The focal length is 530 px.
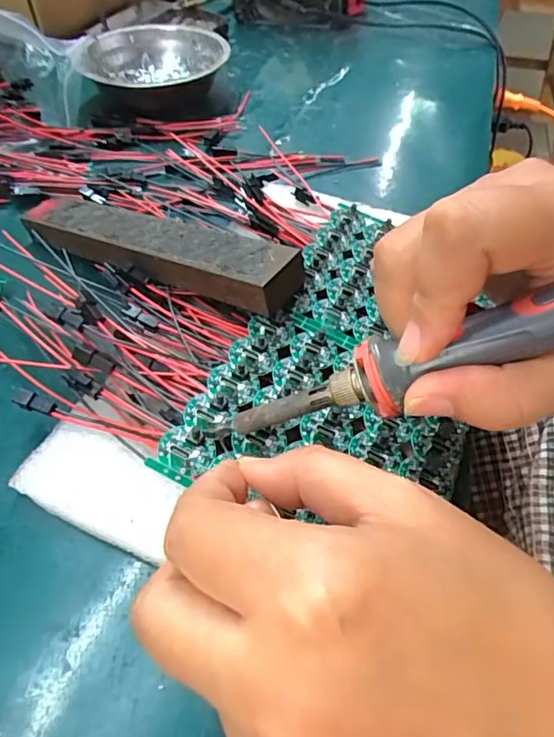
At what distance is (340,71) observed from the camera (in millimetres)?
504

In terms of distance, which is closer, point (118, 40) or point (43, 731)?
point (43, 731)

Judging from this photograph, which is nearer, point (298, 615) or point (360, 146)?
point (298, 615)

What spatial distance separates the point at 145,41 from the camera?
48.2 centimetres

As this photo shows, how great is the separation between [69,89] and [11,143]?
0.068 metres

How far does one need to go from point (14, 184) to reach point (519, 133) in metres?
0.579

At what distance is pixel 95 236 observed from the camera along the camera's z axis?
29.3 centimetres

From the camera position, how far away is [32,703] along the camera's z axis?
185 mm

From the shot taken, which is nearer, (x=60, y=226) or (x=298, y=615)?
(x=298, y=615)

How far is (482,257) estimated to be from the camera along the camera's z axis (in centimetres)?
13.8

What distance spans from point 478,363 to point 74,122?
0.423 m

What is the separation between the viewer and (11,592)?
0.208 metres

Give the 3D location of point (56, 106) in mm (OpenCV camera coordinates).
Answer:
(-184, -218, 439)

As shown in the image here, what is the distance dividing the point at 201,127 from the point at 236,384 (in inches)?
11.10

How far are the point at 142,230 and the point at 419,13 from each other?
474mm

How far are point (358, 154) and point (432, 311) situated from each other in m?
0.294

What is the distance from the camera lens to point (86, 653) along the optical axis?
0.195m

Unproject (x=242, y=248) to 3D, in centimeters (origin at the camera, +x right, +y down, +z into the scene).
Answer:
(-1.7, -5.8, 25.7)

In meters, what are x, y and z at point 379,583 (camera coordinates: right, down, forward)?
(0.022, 0.045, 0.114)

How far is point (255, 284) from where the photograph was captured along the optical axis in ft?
0.775

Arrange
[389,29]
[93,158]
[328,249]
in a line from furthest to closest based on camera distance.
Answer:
[389,29] > [93,158] > [328,249]

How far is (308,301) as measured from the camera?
266 mm

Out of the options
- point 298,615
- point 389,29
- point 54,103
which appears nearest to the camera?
point 298,615
